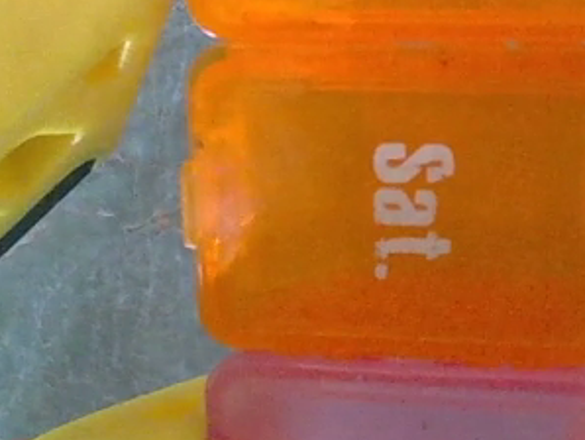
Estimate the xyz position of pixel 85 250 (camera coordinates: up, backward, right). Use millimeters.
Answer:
(-13, -396, -98)

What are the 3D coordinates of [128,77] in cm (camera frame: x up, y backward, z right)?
(1.4, -7.7, -1.6)

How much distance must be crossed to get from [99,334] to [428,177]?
33.4 centimetres

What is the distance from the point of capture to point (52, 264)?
415mm

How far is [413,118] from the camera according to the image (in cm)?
6.4

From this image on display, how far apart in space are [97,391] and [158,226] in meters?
0.080

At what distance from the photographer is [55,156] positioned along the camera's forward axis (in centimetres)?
8.3

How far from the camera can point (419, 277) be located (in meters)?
0.068

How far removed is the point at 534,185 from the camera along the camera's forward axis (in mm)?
63

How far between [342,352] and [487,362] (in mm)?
13

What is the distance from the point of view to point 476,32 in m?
0.061

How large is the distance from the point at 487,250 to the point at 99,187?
1.140 feet

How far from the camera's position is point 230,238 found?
73 mm

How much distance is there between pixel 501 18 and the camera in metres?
0.060

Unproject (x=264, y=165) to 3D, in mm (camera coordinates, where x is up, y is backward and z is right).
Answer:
(5, -70, -2)

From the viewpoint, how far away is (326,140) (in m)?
0.067

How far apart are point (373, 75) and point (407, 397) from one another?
2.9 centimetres
